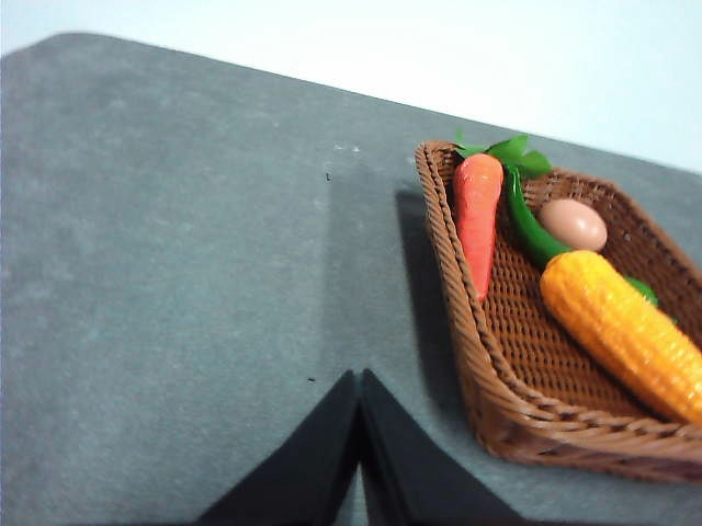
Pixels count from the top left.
Determine if the green stalk is positioned left of the end effector. Yes or no?
Answer:
No
What translation, sideways and vertical only, points the jaws at the basket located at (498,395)? Report lengths in cm.
Answer:
To face the basket head-on, the hand should translate 5.7 cm to the right and 5.4 cm down.
I need the approach-axis distance from the fingertips to the basket. Report lengths in cm.
Answer:
Depth-wise, along the approach, the basket lies in front of the fingers by 7.2 cm.
does the gripper's pointing line pass within 5 cm of the carrot
Yes or no?
Answer:
No
Does the end effector have to travel left to line up with the pale egg-like ball? Yes or no?
Answer:
No
Is the corn rightward of where the gripper currently is? Yes or no?
Answer:
Yes
Report the distance the carrot lies ahead of the fingertips along the gripper's heading. Report lengths in cm.
Answer:
The approach depth from the fingertips to the carrot is about 25.5 cm.
